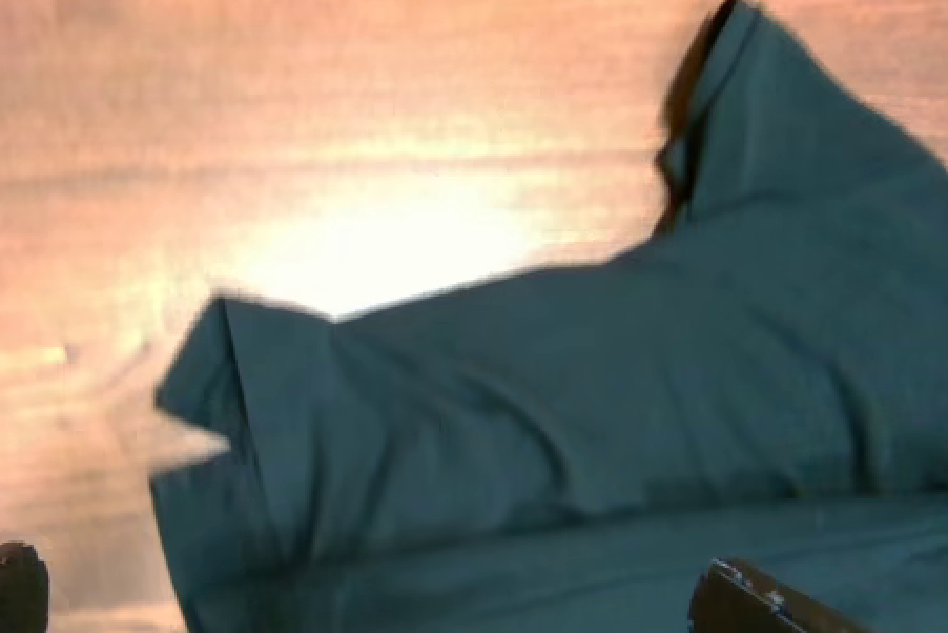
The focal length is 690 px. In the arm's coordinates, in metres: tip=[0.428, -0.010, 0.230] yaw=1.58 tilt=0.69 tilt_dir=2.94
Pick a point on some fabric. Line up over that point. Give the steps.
Fabric: at (747, 394)
Where the gripper would land: (286, 516)
Offset right in the image ≈ 0.251 m
Offset up in the image ≈ 0.066 m
Image right, in the arm's axes = (cos(yaw), sin(yaw)) = (cos(1.58), sin(1.58)) = (-0.009, 1.000)
Image up, in the arm's axes = (-sin(yaw), cos(yaw)) = (-1.000, -0.009)
Move = offset right × image right + offset up × image up = 0.251 × (-0.009, 1.000) + 0.066 × (-1.000, -0.009) = (-0.068, 0.250) m
Target = tip + move = (0.428, -0.010) + (-0.068, 0.250) = (0.360, 0.240) m
Distance to move = √((-0.068)² + 0.250²) = 0.259 m
Lined up to begin with (within 0.02 m)? 0.259 ≥ 0.02, so no
